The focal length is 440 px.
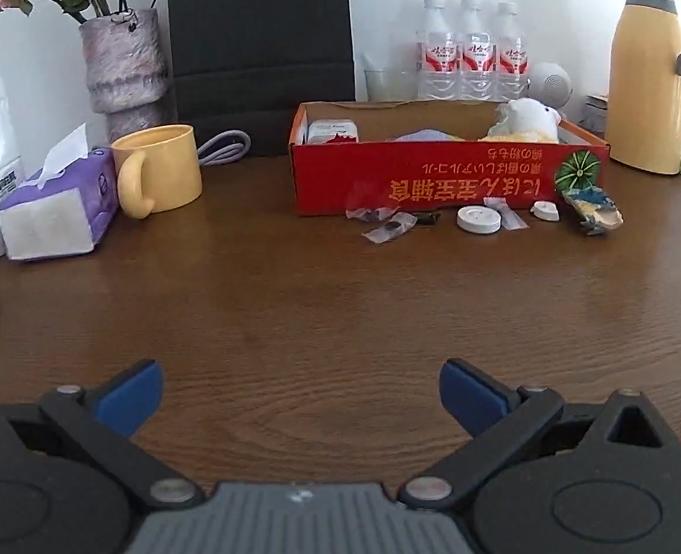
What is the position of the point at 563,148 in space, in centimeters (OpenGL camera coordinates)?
(22.2, 12.3, -37.9)

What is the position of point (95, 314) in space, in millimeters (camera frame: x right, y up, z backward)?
(-180, -29, -286)

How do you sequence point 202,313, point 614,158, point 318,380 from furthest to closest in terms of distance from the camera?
point 614,158, point 202,313, point 318,380

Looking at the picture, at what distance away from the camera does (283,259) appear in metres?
0.346

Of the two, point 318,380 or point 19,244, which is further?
point 19,244

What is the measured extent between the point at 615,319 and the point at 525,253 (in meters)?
0.101

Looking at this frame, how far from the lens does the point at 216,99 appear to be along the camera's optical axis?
562 millimetres

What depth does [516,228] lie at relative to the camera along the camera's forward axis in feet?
1.247

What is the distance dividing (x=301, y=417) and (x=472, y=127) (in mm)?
515

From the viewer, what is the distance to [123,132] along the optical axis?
579 mm

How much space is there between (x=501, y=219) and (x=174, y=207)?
0.336m

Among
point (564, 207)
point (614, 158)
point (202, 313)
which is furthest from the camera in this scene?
point (614, 158)

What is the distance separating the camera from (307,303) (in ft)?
0.971

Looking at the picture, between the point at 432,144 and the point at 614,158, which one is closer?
the point at 432,144

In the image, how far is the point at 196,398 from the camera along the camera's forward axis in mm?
222

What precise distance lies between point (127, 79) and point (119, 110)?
5.0 cm

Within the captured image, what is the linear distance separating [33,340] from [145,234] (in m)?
0.167

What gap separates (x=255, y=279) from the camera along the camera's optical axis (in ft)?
1.062

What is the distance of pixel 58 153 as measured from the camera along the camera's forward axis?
340mm

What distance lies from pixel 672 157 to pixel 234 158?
0.665m

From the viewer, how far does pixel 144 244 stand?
37.9cm

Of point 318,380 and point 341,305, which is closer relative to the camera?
point 318,380

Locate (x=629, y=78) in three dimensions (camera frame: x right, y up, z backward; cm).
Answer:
(44.0, 28.4, -49.7)
